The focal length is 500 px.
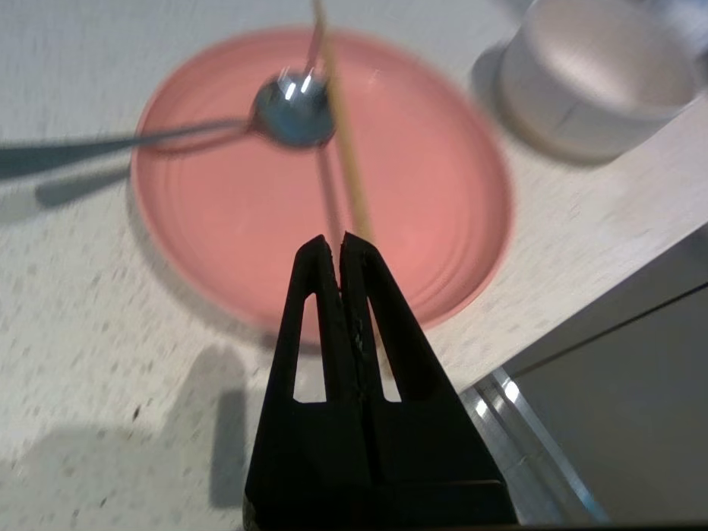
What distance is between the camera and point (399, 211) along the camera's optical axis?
0.285m

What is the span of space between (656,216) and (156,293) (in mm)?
322

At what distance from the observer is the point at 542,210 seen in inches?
12.85

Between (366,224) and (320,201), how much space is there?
0.030 meters

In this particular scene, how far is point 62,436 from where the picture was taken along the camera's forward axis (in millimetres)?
192

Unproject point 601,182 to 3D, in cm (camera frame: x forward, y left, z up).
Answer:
(35.2, -16.4, 5.5)

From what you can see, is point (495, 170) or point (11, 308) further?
point (495, 170)

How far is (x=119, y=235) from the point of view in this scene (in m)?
0.243

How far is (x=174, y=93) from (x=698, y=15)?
38.3 centimetres

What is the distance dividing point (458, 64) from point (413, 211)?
152 millimetres

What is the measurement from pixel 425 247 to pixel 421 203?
0.028 metres

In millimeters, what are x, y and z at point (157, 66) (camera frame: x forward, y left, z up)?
(305, 125, 127)

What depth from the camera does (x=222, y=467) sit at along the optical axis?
0.204 m

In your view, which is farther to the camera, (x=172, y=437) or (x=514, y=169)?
(x=514, y=169)

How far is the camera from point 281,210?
0.269 m

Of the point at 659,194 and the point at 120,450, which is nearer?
the point at 120,450

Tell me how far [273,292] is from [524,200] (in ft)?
0.581

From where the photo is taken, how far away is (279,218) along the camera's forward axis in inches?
10.50

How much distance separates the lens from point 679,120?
40.7 cm

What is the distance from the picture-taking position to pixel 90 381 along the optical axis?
0.674ft

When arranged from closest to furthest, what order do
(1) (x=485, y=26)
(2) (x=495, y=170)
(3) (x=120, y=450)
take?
(3) (x=120, y=450), (2) (x=495, y=170), (1) (x=485, y=26)

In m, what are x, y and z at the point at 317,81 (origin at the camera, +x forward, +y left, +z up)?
(0.301, 0.023, 0.111)

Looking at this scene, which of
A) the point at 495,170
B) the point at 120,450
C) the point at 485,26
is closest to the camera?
the point at 120,450
